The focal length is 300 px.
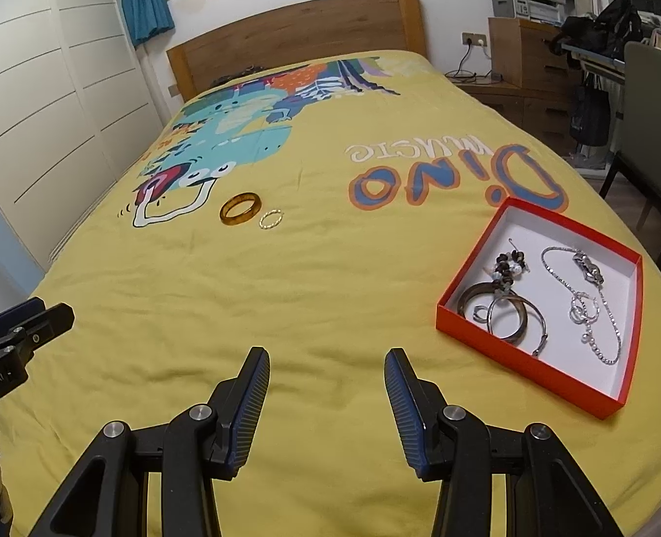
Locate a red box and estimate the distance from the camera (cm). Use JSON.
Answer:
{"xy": [453, 315], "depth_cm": 24.4}

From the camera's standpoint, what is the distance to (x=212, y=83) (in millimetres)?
1552

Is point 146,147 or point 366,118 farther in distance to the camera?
point 146,147

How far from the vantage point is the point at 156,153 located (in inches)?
39.82

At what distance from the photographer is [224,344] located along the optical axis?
0.307 meters

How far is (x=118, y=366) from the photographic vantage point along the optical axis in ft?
1.042

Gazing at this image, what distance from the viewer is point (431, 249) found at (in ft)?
1.134

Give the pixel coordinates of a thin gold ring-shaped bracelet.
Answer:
(271, 220)

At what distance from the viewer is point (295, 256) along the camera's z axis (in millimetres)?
381

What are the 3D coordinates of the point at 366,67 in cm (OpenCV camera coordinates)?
(16.7, -91.9, 115.3)

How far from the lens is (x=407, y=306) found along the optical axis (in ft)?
0.975

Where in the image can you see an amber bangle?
(242, 209)

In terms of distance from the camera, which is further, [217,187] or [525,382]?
[217,187]

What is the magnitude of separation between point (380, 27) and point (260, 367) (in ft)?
6.201

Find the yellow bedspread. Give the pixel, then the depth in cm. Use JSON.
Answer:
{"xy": [319, 286], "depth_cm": 33.8}

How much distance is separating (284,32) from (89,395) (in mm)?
1882

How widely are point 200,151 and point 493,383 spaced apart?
36.71 inches

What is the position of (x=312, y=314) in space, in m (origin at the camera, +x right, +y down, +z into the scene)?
(-0.018, 0.048, 0.312)

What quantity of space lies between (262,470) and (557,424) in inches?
9.81

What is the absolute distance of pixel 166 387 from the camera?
11.16 inches

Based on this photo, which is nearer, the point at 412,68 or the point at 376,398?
the point at 376,398
